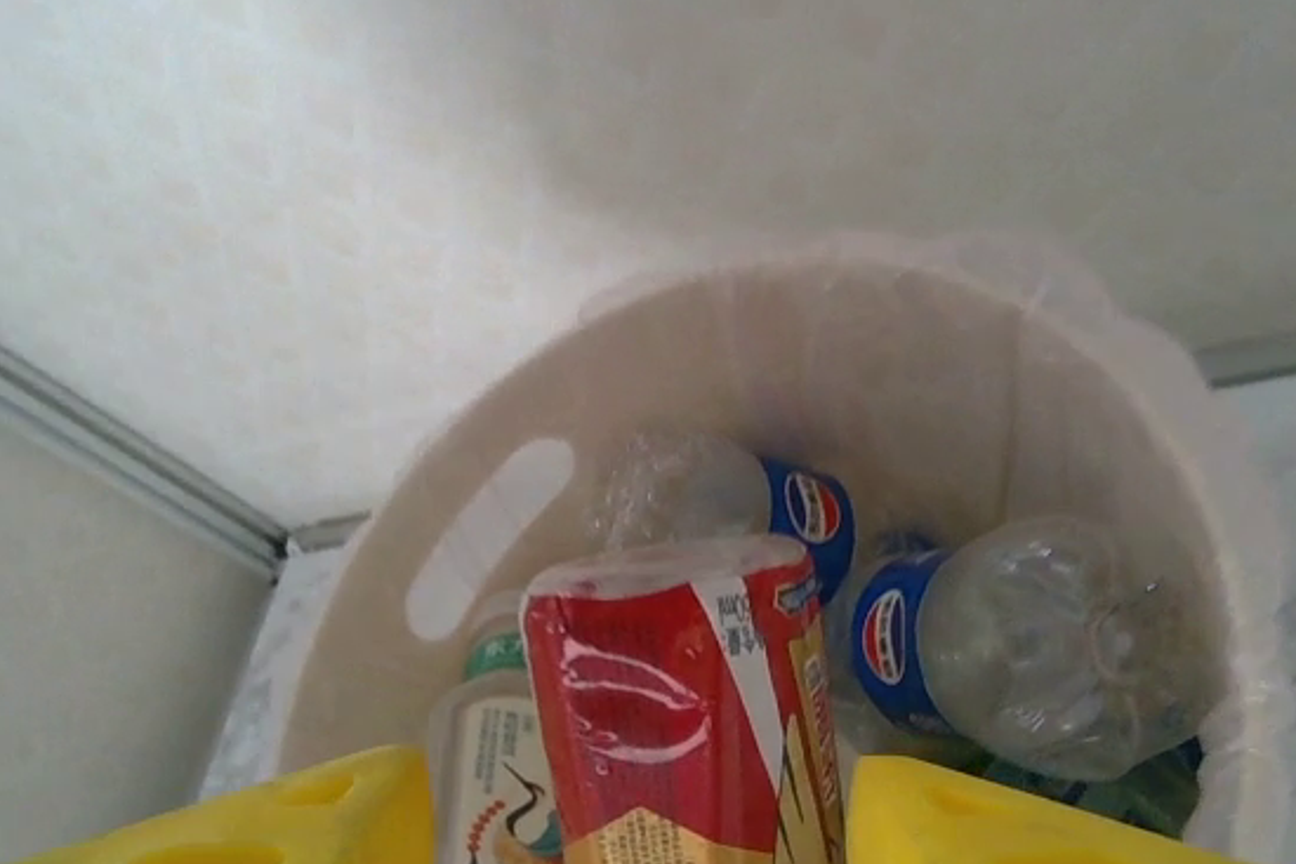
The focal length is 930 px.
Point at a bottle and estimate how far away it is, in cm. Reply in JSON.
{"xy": [675, 486], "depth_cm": 31.6}
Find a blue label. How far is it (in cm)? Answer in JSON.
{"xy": [811, 504], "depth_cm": 33.3}
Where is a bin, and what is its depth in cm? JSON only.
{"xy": [962, 375], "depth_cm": 28.1}
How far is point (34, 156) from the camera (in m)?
0.529
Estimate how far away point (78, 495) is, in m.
0.785
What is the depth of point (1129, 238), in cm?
47.5
